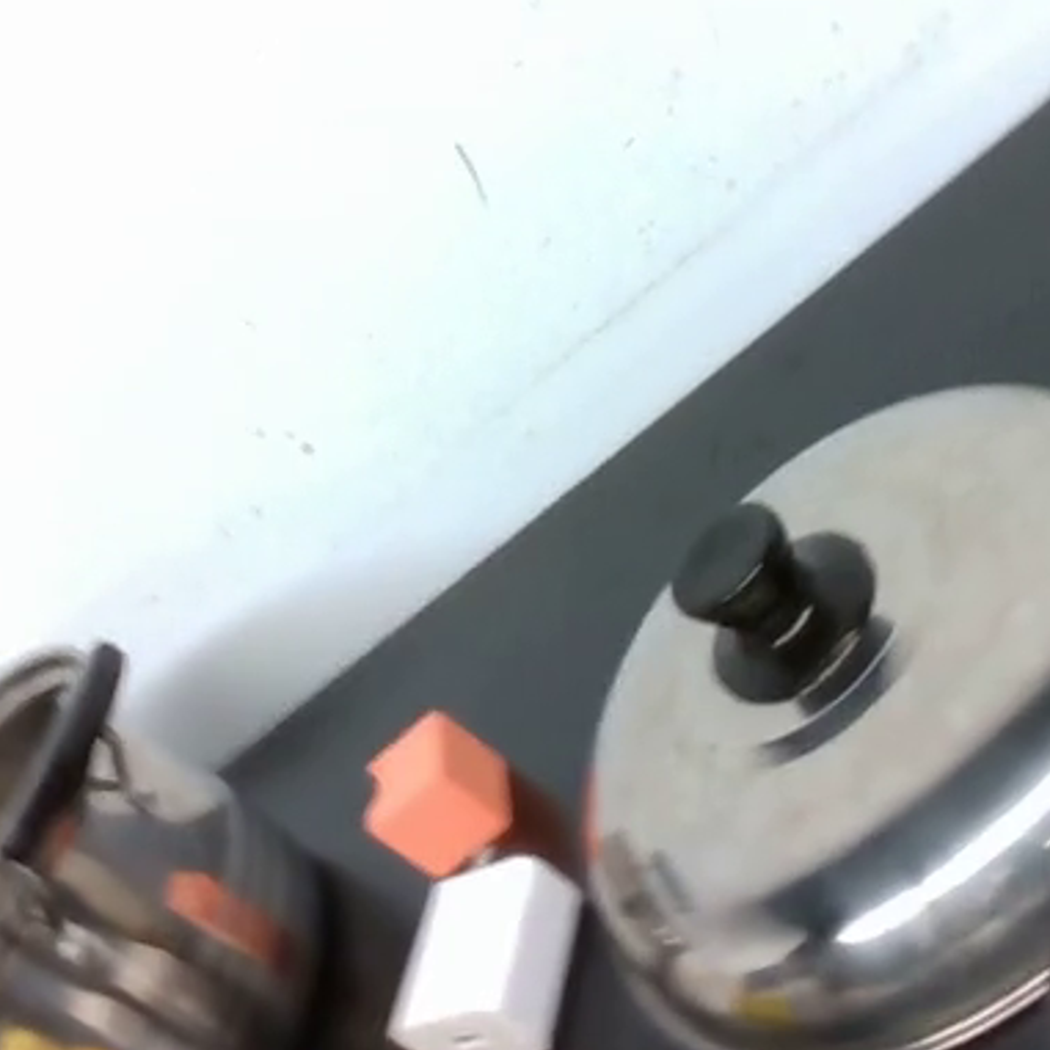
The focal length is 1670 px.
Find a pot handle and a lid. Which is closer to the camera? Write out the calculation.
Pot handle: pixel (53, 792), depth: about 49.8 cm
Lid: pixel (982, 615), depth: about 41.1 cm
Comparison: 41.1 < 49.8
Closer to the camera: lid
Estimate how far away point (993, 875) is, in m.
0.377
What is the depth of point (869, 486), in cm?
48.4
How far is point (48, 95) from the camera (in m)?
0.614
